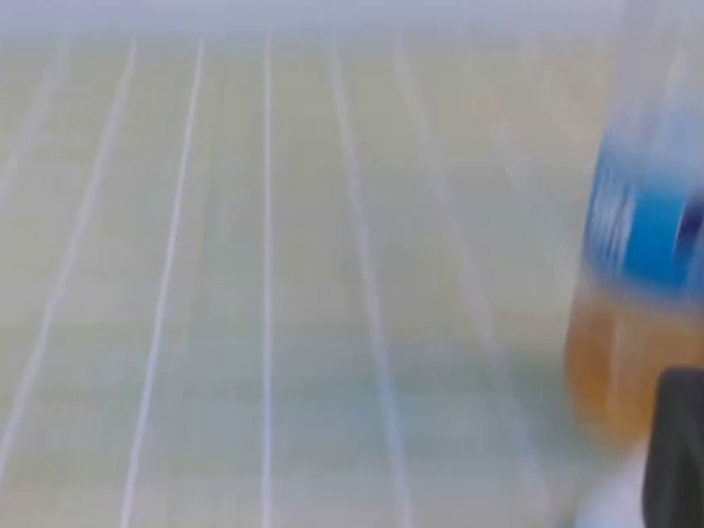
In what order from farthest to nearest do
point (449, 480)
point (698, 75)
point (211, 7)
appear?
1. point (211, 7)
2. point (449, 480)
3. point (698, 75)

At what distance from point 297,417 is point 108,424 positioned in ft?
0.231

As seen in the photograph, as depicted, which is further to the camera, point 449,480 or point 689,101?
point 449,480

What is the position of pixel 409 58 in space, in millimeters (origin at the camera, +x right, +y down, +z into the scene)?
(41, -147, 709)

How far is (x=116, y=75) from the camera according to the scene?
665mm

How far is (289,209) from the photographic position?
516 millimetres

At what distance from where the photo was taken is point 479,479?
1.164ft

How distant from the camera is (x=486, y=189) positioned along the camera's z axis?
53.8 centimetres

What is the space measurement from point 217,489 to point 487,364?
0.404 ft

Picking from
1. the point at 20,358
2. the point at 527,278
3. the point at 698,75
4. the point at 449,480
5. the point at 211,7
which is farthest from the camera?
the point at 211,7

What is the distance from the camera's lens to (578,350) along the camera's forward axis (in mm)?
370

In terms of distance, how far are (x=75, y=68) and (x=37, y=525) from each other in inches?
16.20

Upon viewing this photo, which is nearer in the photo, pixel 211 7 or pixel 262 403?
pixel 262 403

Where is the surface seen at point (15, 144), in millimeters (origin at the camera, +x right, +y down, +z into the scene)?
(-192, -68, 573)

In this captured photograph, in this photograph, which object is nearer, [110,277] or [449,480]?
[449,480]

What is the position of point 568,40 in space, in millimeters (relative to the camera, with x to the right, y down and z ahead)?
(163, -168, 748)

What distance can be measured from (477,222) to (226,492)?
0.217 meters

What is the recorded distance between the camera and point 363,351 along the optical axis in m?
0.415

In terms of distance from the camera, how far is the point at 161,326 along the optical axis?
0.429 m

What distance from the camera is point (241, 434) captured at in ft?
1.225

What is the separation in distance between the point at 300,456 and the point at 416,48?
0.437 metres

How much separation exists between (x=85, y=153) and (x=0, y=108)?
90 millimetres

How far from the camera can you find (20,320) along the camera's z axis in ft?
1.414
